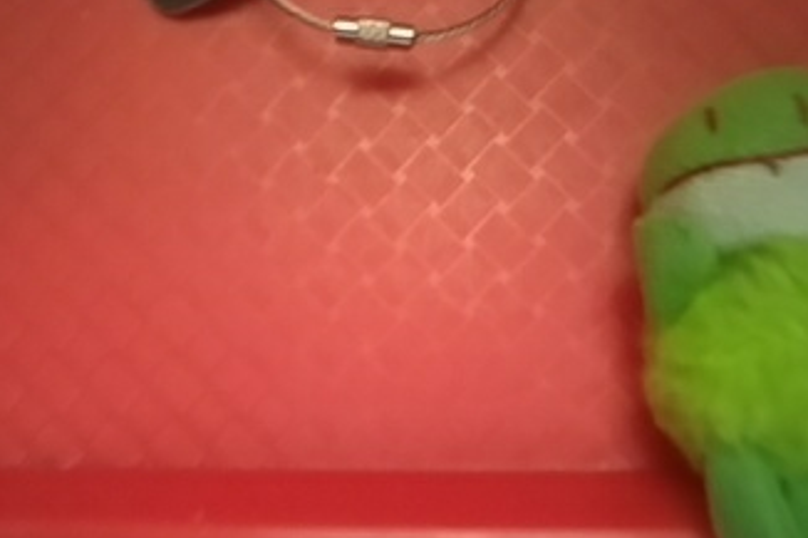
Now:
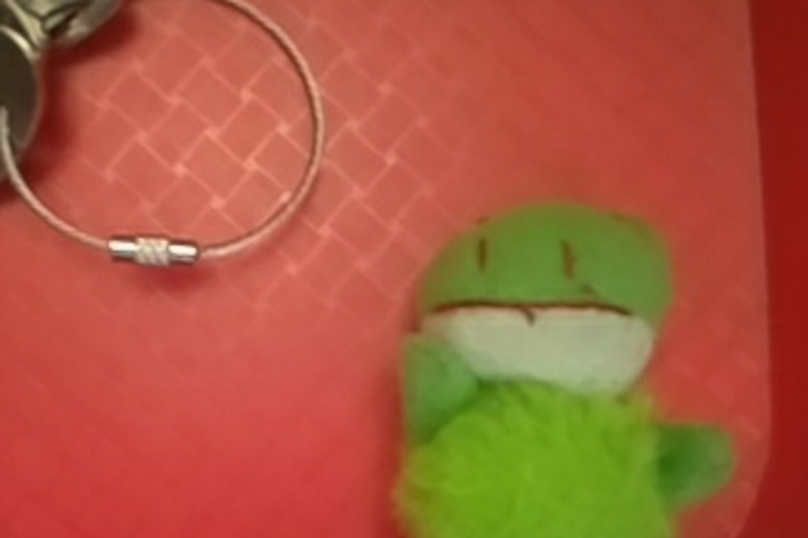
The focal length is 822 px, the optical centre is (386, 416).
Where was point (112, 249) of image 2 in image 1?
[336, 29]
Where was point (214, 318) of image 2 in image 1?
[423, 118]
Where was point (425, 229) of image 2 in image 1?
[635, 38]
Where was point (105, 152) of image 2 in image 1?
out of view
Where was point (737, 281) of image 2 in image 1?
out of view
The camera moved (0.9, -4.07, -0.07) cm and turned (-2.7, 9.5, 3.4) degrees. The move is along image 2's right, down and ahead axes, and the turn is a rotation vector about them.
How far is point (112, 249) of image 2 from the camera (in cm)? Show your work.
Match in image 1: (336, 29)
Lens distortion: small
Corrected for the turn = (336, 29) rotated by (2.7, -9.5, -3.4) degrees = (168, -23)
Parallax in y = -23 - 249 = -272 px
Pixels from centre = -23 - 416 = -439 px
Depth = (focal length * move down - pixels from centre * move ahead) / parallax = (822 * (-4.07) - (-439) * (-0.07)) / (-272) = (-3345.54 - 30.73) / (-272) = -3376.27 / (-272) = 12.4 cm
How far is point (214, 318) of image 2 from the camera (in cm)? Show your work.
Match in image 1: (423, 118)
Lens distortion: small
Corrected for the turn = (423, 118) rotated by (2.7, -9.5, -3.4) degrees = (266, 73)
Parallax in y = 73 - 318 = -245 px
Pixels from centre = 73 - 416 = -343 px
Depth = (focal length * move down - pixels from centre * move ahead) / parallax = (822 * (-4.07) - (-343) * (-0.07)) / (-245) = (-3345.54 - 24.01) / (-245) = -3369.55 / (-245) = 13.8 cm
